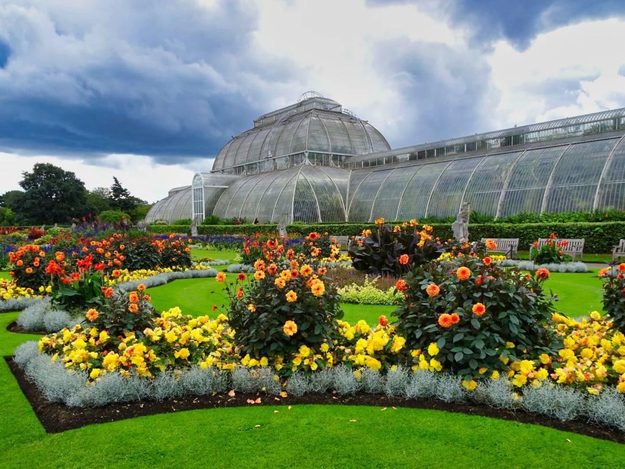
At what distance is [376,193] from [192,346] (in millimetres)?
29968

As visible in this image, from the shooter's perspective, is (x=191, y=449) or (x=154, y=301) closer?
(x=191, y=449)

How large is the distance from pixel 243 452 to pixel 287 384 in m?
1.14

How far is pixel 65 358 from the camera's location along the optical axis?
5171 mm

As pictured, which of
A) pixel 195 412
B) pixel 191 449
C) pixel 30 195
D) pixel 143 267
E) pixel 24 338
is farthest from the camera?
pixel 30 195

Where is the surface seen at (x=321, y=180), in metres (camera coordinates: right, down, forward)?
(0.72, -4.51, 36.90)

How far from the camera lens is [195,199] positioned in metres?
44.7

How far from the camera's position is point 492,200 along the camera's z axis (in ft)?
86.9

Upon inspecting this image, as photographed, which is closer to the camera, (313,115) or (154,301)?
(154,301)

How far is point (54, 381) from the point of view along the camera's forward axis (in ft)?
15.0

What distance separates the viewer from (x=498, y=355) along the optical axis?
15.0 feet

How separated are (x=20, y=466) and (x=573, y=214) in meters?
23.4

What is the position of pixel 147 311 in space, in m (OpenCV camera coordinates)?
(-2.26, 1.05, 6.00)

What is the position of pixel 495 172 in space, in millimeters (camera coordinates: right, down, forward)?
(11216, -3836, 27505)

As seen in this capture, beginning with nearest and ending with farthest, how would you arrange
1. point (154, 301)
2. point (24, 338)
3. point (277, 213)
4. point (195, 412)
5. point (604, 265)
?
point (195, 412), point (24, 338), point (154, 301), point (604, 265), point (277, 213)

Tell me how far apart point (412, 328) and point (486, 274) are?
1013mm

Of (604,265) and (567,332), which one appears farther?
(604,265)

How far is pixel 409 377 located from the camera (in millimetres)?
4678

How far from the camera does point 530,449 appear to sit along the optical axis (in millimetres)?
3581

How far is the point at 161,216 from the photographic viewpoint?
5101cm

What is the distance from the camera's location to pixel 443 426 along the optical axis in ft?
13.0

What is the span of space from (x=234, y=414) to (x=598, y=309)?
7.61 m

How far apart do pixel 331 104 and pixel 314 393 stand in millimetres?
47540
